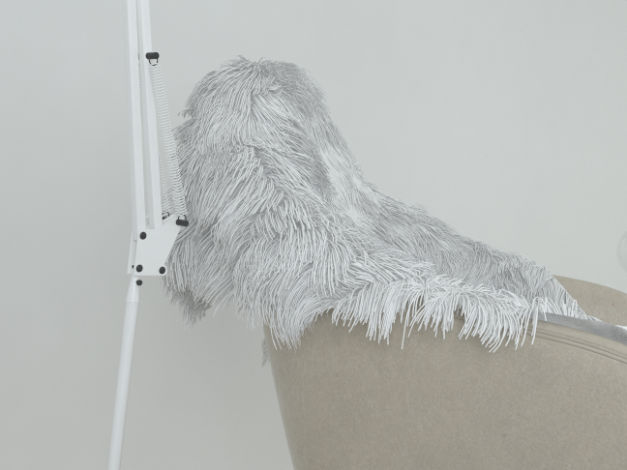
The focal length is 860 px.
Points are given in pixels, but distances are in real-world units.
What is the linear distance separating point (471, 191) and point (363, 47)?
2.14 feet

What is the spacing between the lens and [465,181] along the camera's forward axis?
8.44ft

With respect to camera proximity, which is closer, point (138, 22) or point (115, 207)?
point (138, 22)

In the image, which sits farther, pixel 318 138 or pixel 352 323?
pixel 318 138

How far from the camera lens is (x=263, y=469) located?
210 centimetres

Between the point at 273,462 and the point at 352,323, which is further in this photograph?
the point at 273,462

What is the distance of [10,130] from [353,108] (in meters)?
0.92

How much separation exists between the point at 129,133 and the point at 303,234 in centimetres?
26

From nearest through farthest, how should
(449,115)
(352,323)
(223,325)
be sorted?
(352,323), (223,325), (449,115)

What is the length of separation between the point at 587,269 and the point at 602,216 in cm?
22

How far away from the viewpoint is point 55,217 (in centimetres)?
163

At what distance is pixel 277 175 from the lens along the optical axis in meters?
1.05

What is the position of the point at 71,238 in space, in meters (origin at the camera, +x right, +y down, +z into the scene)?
(-0.46, 0.01, 1.66)

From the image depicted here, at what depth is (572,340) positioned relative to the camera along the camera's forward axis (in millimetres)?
819

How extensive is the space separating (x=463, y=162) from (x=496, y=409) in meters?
1.76

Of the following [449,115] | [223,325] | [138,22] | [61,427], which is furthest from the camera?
[449,115]

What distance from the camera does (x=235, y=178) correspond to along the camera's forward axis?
105cm

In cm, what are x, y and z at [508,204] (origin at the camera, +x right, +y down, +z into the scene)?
(63, -10, 276)

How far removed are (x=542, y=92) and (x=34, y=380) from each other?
6.27 ft

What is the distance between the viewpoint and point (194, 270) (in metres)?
1.09

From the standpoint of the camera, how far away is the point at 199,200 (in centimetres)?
107

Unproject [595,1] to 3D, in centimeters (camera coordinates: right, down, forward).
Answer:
(101, -84, 303)

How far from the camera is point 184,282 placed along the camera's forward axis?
118 cm
